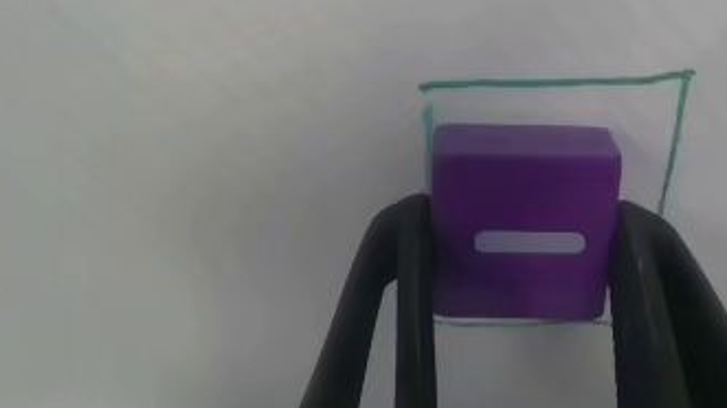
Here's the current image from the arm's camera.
**Question:** When you look at this picture and think about how far things are from the camera, which would you say is nearer, the surface at 3,345 or the green square at pixel 666,130?
**Answer:** green square at pixel 666,130

**Question:** From the camera, how far is the surface at 102,327? Give it in cm. Digits only.
**Answer:** 15.2

**Question:** What distance separates the surface at 576,108 from the camera? Give it in cm. Digits only.
**Answer:** 12.2

**Question:** Where along the depth axis is the surface at 515,200, counting from the camera? Give it in cm. Digits only.
**Answer:** 10.9

**Question:** distance camera the surface at 130,64
Give it in cm. Digits only.
**Answer:** 13.0

